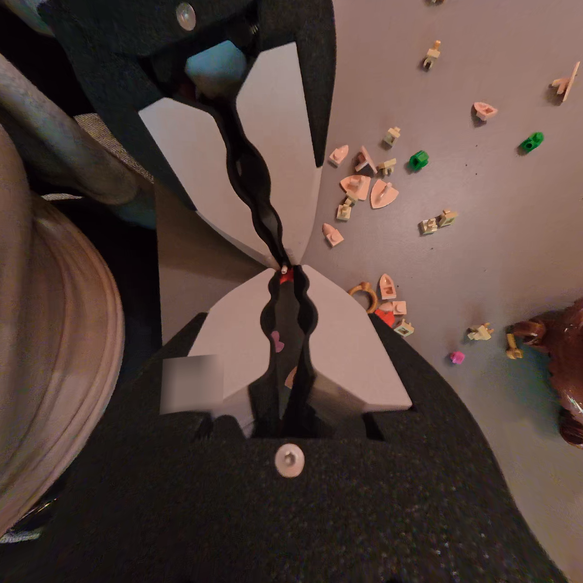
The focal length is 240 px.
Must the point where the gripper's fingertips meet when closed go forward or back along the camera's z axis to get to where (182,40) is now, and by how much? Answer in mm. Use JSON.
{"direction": "back", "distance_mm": 63}

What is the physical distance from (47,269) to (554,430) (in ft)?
1.050

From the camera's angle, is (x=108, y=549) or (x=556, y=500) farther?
(x=556, y=500)

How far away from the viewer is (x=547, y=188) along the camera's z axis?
0.160m

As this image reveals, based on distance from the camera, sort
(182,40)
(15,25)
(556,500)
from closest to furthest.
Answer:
(182,40) < (556,500) < (15,25)

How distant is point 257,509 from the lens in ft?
0.141

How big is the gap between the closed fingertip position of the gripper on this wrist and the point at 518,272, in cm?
14.4

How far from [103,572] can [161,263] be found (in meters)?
0.139

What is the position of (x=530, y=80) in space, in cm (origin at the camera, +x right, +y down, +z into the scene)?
(16.6, -14.6, 16.9)

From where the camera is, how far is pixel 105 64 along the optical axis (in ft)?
0.276

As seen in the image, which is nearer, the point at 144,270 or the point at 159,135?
the point at 159,135

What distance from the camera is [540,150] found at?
6.42 inches

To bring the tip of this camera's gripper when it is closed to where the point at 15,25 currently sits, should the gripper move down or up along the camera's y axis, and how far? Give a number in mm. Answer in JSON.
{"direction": "up", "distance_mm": 161}

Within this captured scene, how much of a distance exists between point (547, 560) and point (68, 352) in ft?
0.719

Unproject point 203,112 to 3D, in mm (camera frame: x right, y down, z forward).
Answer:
(-33, -68, 93)

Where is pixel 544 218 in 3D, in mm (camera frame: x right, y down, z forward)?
(163, -47, 157)

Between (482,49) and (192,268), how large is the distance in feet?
0.822

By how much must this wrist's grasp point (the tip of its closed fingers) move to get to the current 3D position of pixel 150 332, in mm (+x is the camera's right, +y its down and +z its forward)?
(-130, 49, 85)

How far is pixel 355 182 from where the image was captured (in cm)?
15.3

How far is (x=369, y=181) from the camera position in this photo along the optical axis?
15.8 cm

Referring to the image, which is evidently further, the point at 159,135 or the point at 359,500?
the point at 159,135

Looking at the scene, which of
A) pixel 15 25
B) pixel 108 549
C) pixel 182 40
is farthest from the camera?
pixel 15 25

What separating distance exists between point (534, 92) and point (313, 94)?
187mm

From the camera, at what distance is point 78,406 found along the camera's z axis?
16.0 centimetres

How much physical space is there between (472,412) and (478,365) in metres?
0.027

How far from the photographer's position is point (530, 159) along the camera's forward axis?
0.162m

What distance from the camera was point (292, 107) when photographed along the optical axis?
0.093 m
